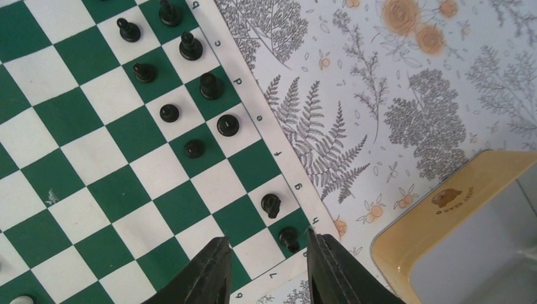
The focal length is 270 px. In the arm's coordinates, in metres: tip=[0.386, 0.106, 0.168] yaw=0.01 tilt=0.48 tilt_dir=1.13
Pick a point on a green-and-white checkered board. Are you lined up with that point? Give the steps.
Green-and-white checkered board: at (116, 206)
Spot straight below the gripper: (239, 190)
Gap right in the picture ≈ -0.105 m
Gap up in the picture ≈ -0.009 m
Picture right, in the arm's axes = (cos(yaw), sin(yaw)) = (cos(0.01), sin(0.01)) = (1.000, 0.010)
Picture up, in the arm's axes = (-sin(yaw), cos(yaw)) = (-0.010, 1.000)
Move = gap right · picture right + gap up · picture up = -0.105 · (1.000, 0.010) + (-0.009) · (-0.010, 1.000) = (-0.105, -0.010) m
New position = tip + move = (0.386, 0.106) + (-0.105, -0.010) = (0.281, 0.096) m
Length of the move = √((-0.105)² + (-0.010)²) = 0.105 m
Lined up (within 0.02 m)? 0.105 ≥ 0.02, so no
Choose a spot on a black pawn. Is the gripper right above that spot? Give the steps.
Black pawn: at (129, 30)
Spot straight below the gripper: (239, 190)
Gap right in the picture ≈ -0.087 m
Gap up in the picture ≈ 0.134 m
Picture right, in the arm's axes = (cos(yaw), sin(yaw)) = (cos(0.01), sin(0.01)) = (1.000, 0.010)
Picture up, in the arm's axes = (-sin(yaw), cos(yaw)) = (-0.010, 1.000)
Move = gap right · picture right + gap up · picture up = -0.087 · (1.000, 0.010) + 0.134 · (-0.010, 1.000) = (-0.088, 0.133) m
New position = tip + move = (0.386, 0.106) + (-0.088, 0.133) = (0.298, 0.239) m
Length of the move = √((-0.088)² + 0.133²) = 0.159 m
Lined up (within 0.02 m)? 0.159 ≥ 0.02, so no
